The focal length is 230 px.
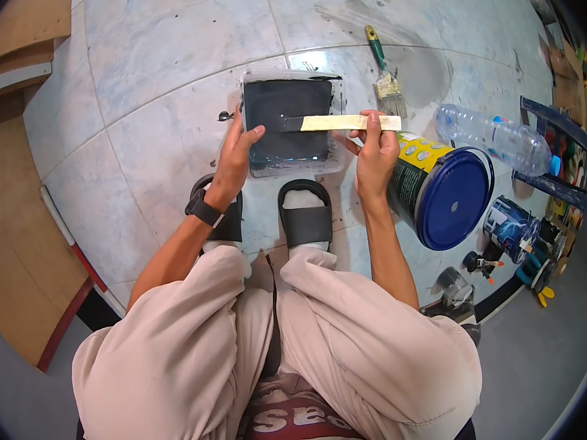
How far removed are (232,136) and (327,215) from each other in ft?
0.809

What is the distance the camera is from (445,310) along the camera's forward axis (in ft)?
2.427

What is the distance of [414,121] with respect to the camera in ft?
1.375

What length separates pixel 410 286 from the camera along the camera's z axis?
1.102 ft

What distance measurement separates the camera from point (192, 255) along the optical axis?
325mm

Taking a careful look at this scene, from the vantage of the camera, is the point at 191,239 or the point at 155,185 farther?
the point at 155,185

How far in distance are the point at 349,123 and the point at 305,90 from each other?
94 mm

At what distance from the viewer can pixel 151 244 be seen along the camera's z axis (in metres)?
0.472

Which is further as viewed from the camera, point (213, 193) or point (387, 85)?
point (387, 85)

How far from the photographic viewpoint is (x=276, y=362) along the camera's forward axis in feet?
0.925

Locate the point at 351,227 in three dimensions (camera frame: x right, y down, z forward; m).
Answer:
(0.139, 0.018, 0.534)

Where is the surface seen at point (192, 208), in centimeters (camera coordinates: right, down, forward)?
(-14.9, -1.7, 31.1)

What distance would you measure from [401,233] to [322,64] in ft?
1.554

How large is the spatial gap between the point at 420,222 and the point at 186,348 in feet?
1.106

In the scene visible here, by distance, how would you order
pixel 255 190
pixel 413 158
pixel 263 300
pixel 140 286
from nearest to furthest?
pixel 140 286 < pixel 413 158 < pixel 263 300 < pixel 255 190

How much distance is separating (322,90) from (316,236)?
278 mm

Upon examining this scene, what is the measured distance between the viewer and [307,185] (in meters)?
0.452

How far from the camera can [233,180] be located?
303 millimetres

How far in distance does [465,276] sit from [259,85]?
101.0cm

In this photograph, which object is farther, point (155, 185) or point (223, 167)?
point (155, 185)

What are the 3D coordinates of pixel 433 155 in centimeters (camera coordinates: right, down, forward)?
(22.5, -10.2, 30.2)

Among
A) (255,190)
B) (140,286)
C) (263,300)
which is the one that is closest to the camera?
(140,286)

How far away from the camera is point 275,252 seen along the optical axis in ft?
1.740
